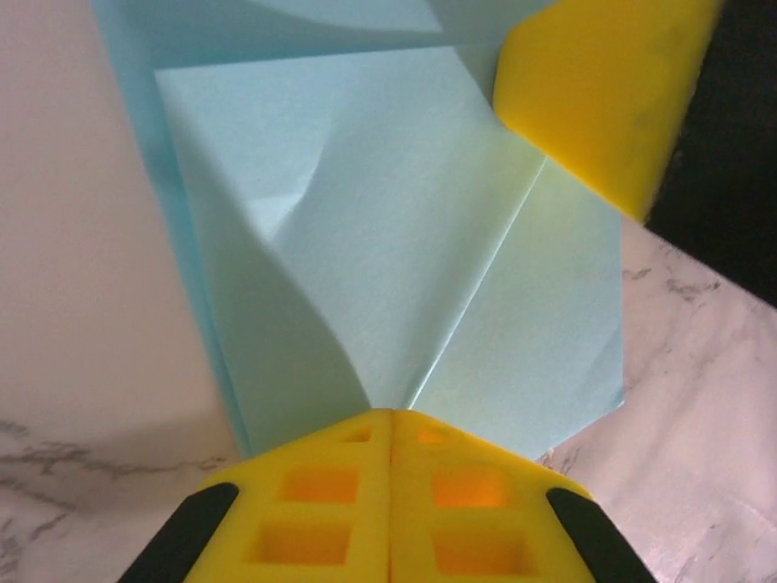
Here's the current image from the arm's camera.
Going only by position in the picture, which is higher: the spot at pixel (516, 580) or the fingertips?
In the picture, the fingertips appear higher than the spot at pixel (516, 580).

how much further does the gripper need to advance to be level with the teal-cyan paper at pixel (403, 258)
0.010 m along the approach axis.

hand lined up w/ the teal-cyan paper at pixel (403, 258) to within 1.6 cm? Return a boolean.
False

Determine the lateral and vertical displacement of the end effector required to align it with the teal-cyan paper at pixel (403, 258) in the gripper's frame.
It's 0.002 m to the right and 0.035 m up in the gripper's frame.

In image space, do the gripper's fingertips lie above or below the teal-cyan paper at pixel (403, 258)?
The gripper's fingertips appear below the teal-cyan paper at pixel (403, 258) in the photo.

